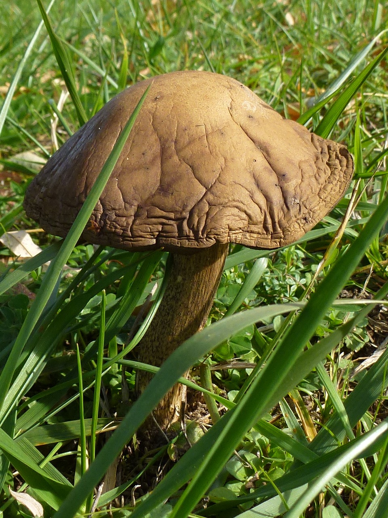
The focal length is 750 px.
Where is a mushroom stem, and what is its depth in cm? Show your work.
Pixel: (179, 319)
Endpoints: (147, 427), (206, 248)
Apparent size = √((206 − 147)² + (427 − 248)²) = 188 px
Actual size ≈ 6.0 cm
Distance from the camera = focal length × actual size ÷ apparent size = 750 × 6.0 ÷ 188 = 23.9 cm
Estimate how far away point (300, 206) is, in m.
0.206
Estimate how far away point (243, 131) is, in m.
0.208
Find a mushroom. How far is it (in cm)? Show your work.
Pixel: (190, 190)
Endpoints: (53, 233), (342, 145)
Apparent size = √((342 − 53)² + (233 − 145)²) = 302 px
Actual size ≈ 8.3 cm
Distance from the camera = focal length × actual size ÷ apparent size = 750 × 8.3 ÷ 302 = 20.6 cm
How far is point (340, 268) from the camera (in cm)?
16.7
